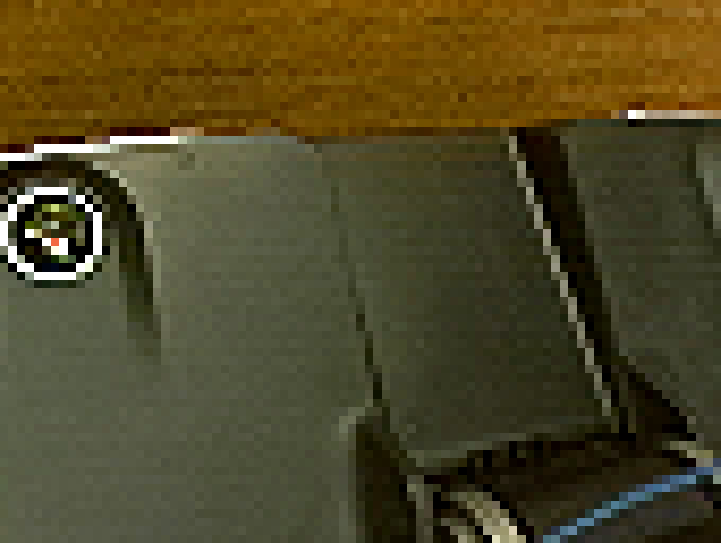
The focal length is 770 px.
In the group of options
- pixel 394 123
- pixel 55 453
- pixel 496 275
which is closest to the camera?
pixel 55 453

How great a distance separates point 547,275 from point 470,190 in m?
0.087

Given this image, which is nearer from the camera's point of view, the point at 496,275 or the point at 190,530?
the point at 190,530

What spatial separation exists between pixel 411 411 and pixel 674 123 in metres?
0.324

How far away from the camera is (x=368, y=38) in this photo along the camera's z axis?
790mm

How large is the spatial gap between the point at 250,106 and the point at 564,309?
393 millimetres

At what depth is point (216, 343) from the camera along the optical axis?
45.4 centimetres

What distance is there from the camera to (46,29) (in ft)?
2.527

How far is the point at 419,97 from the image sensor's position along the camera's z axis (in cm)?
77.7

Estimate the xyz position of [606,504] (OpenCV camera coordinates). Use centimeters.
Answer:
(12.8, 12.2, 39.5)

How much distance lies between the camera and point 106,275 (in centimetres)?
44.4

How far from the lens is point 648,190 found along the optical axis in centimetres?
59.0

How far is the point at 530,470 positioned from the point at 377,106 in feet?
1.477

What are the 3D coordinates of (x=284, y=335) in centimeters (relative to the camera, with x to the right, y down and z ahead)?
(-4.6, 3.9, 46.7)

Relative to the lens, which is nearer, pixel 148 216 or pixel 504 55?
pixel 148 216

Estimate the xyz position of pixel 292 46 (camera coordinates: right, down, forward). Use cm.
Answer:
(-6.7, -22.4, 77.8)

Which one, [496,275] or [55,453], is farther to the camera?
[496,275]

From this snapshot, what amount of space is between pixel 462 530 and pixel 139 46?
23.92 inches

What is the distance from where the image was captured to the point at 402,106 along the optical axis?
2.582 ft

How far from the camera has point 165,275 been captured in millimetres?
456

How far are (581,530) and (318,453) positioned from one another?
0.155m

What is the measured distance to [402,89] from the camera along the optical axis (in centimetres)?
76.3

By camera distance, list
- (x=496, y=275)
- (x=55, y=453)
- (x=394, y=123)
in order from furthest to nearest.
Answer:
1. (x=394, y=123)
2. (x=496, y=275)
3. (x=55, y=453)
